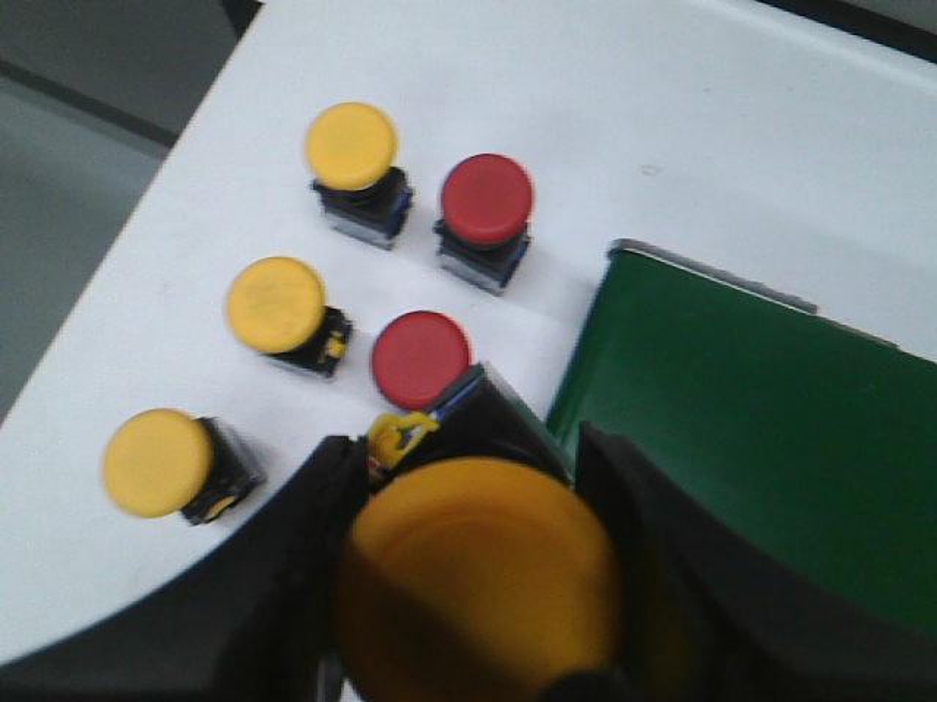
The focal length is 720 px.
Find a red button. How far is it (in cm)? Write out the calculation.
Position in the image: (486, 190)
Edges: (486, 154), (486, 246)
Size in the image = 246 - 154 = 92 px
Real size ≈ 3.8 cm
Distance = focal length · real size / size in the image = 720 · 3.8 / 92 = 29.7 cm
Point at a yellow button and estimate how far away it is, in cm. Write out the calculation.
Position in the image: (353, 138)
Edges: (306, 146), (396, 146)
Size in the image = 396 - 306 = 90 px
Real size ≈ 3.6 cm
Distance = focal length · real size / size in the image = 720 · 3.6 / 90 = 28.8 cm
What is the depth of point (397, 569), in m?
0.09
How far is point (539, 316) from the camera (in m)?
0.35
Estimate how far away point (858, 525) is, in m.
0.26
